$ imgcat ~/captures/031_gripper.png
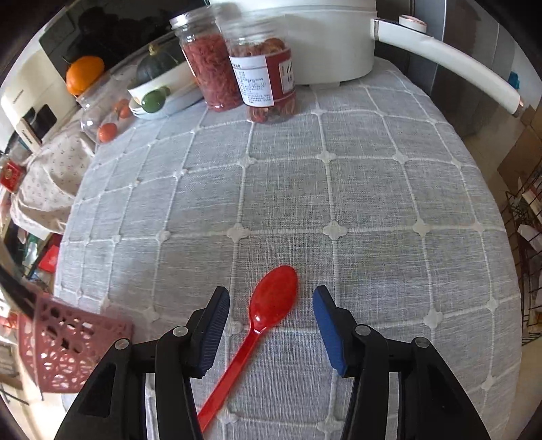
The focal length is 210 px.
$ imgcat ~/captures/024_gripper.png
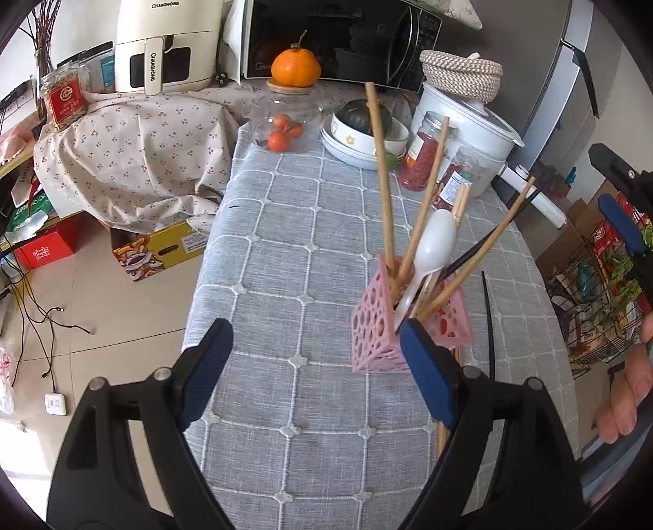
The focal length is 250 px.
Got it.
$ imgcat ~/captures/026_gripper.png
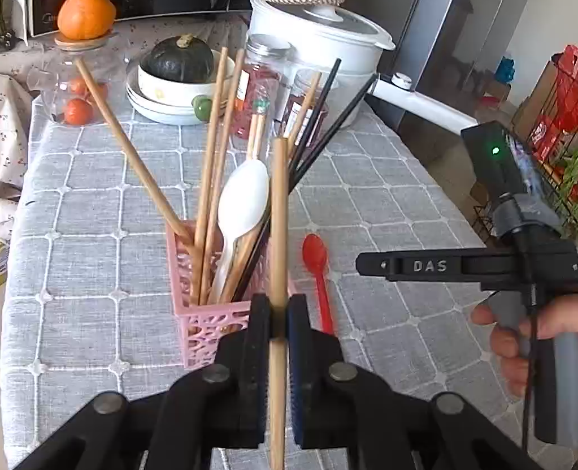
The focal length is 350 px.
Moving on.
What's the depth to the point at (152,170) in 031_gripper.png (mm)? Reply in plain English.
Looks like 210mm.
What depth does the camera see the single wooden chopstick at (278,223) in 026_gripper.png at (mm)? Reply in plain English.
It's 134mm away.
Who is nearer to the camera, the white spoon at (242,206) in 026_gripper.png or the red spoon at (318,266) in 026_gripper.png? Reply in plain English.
Looks like the white spoon.
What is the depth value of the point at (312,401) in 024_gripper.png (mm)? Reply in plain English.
It's about 207mm away.
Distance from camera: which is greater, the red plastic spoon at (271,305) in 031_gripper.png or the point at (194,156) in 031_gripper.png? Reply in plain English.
The point at (194,156) in 031_gripper.png is the more distant one.
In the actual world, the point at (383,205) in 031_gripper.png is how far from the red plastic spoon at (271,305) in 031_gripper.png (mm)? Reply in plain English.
Looks like 112mm.
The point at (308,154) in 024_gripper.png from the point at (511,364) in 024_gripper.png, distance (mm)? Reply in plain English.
approx 489mm
